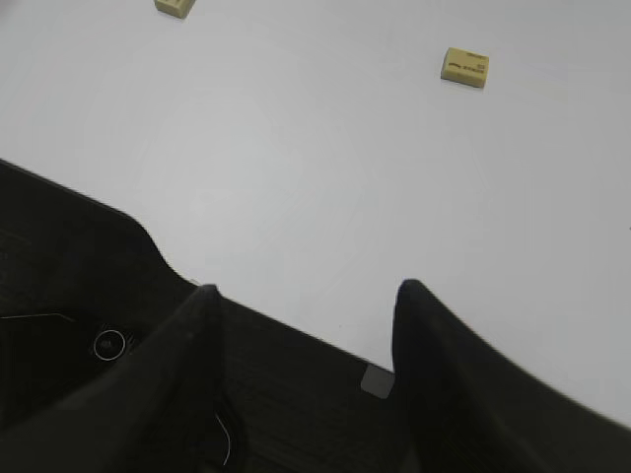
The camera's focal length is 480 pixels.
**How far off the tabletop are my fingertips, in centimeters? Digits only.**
19.0

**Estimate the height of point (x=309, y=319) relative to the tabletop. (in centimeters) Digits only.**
0.0

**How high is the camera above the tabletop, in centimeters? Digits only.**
31.3

